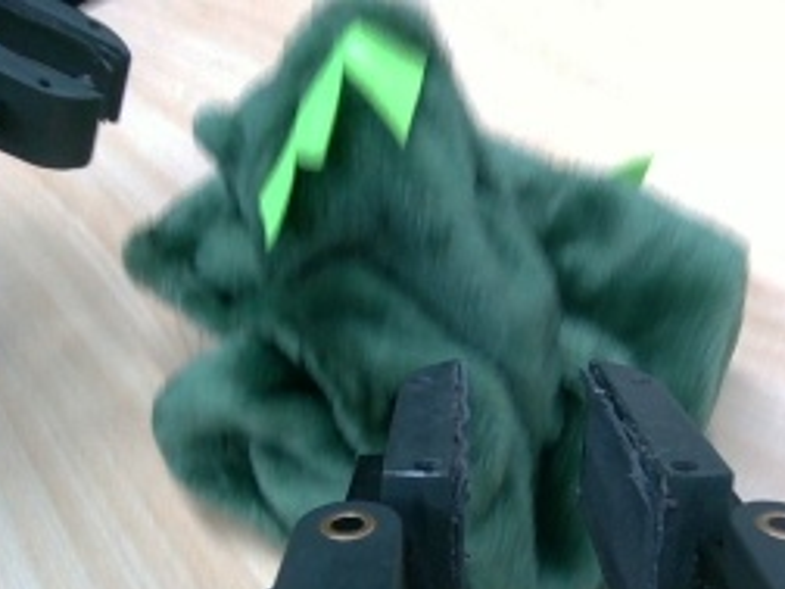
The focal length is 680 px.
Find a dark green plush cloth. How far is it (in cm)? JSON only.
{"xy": [487, 257], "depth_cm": 13.4}
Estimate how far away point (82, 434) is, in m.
0.224
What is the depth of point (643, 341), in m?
0.144
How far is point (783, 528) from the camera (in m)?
0.071
